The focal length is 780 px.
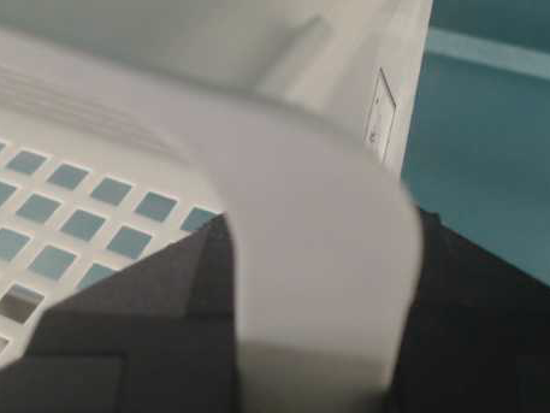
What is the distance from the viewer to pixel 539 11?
0.374m

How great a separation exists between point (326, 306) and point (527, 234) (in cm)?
37.4

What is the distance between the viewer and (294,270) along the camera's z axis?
0.282 feet

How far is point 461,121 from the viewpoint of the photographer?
1.382 feet

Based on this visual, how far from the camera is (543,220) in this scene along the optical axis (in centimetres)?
42.9

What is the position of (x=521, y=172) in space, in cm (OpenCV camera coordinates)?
(13.4, -1.8, 42.1)

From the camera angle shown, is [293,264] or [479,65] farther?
[479,65]

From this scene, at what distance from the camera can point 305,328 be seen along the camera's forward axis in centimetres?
9.0

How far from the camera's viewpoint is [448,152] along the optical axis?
1.421 ft

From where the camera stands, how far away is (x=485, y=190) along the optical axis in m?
0.436

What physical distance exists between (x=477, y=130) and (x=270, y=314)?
0.353 meters

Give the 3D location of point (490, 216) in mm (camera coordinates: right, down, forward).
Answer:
(122, 5, 442)

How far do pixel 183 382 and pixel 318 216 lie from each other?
0.025m

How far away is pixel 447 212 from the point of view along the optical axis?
451mm

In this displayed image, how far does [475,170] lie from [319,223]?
0.366m

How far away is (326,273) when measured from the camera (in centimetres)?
8.6

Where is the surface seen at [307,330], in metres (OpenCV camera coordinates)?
(0.004, 0.014, 0.090)

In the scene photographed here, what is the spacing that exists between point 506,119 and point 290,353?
347 mm

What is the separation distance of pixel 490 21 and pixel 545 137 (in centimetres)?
6.9
